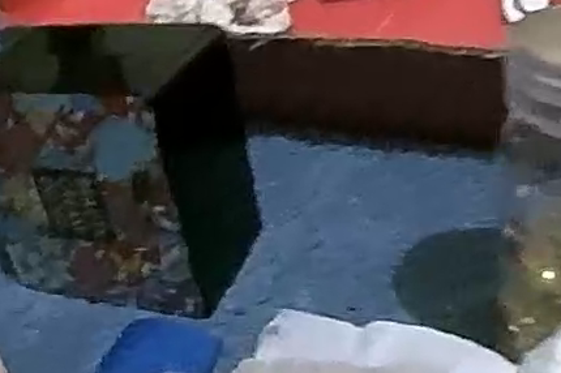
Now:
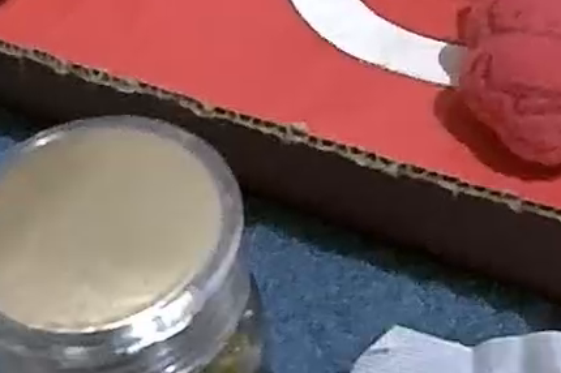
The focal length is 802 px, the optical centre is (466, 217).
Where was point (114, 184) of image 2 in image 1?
out of view
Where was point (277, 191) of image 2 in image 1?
out of view
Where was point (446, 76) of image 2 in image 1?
out of view
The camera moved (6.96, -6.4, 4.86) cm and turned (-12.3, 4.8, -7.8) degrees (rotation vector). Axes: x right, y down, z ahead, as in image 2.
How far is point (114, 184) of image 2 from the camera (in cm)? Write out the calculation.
In image 1: out of view, so can't triangulate
Estimated depth: about 9.8 cm
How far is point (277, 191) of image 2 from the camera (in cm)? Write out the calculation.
In image 1: out of view, so can't triangulate
Estimated depth: about 18.1 cm
